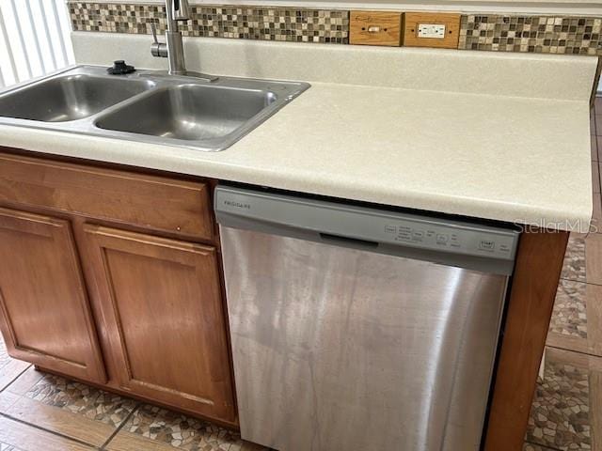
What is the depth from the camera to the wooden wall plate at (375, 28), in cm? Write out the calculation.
Edge pixels: (348, 27), (402, 29)
Actual span across the view: about 14.4 cm
Apparent span = sqrt((402 - 348)^2 + (29 - 27)^2) = 54 px
Focal length: about 560 px
Depth = focal length * actual span / apparent span = 560 * 14.4 / 54 = 149.3 cm
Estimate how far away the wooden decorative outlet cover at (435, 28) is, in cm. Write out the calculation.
Edge pixels: (403, 28), (459, 31)
Actual span across the view: about 14.7 cm
Apparent span = sqrt((459 - 403)^2 + (31 - 28)^2) = 56 px
Depth = focal length * actual span / apparent span = 560 * 14.7 / 56 = 147.0 cm
